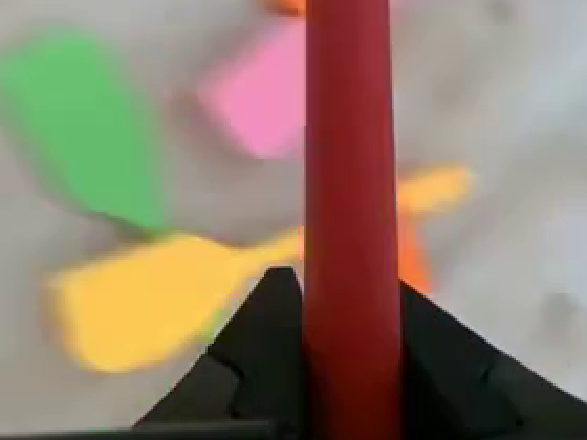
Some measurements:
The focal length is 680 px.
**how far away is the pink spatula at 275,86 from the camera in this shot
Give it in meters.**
Roughly 0.240 meters.

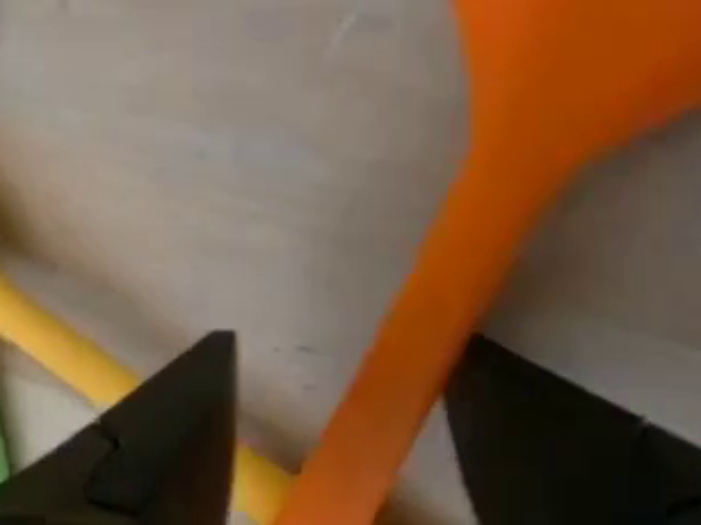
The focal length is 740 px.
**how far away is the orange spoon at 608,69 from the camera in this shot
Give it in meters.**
Roughly 0.093 meters.

